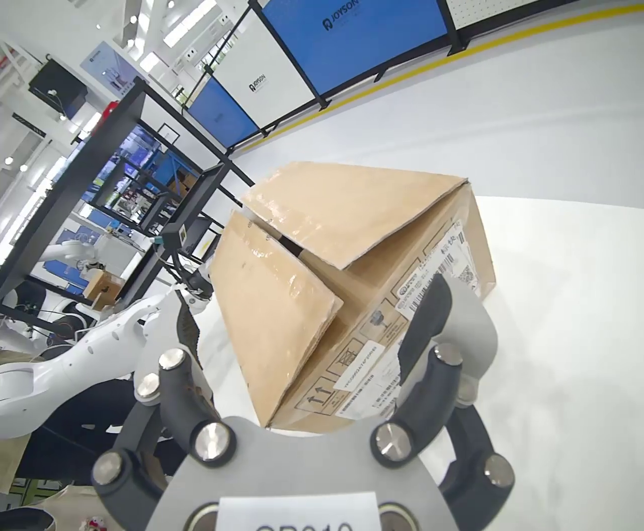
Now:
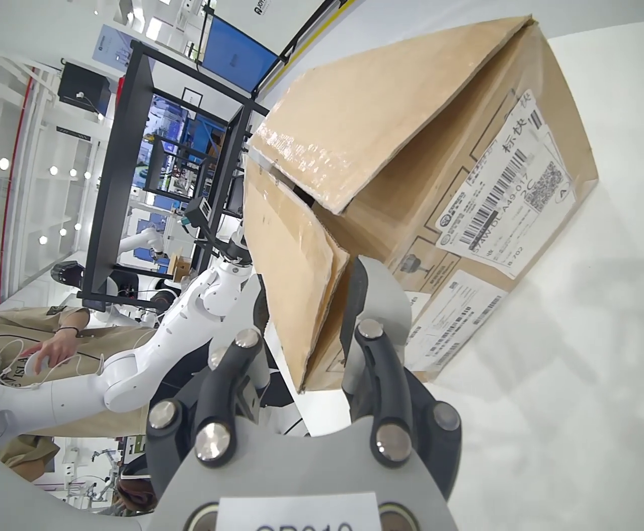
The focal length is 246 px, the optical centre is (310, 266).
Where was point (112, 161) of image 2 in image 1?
[73, 172]
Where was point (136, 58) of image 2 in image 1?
[135, 92]
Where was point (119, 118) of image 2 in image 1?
[97, 136]
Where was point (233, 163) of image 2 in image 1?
[200, 206]
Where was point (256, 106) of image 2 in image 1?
[235, 167]
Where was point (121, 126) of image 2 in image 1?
[96, 144]
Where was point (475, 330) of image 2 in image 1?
hidden
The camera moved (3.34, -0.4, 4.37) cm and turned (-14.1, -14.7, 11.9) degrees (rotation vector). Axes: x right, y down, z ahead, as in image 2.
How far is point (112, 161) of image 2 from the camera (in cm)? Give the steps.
Match in image 1: (73, 172)
Lens distortion: too large to triangulate
Estimated depth: about 69.3 cm
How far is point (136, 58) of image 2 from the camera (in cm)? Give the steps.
Match in image 1: (135, 92)
Lens distortion: too large to triangulate
Estimated depth: about 65.1 cm
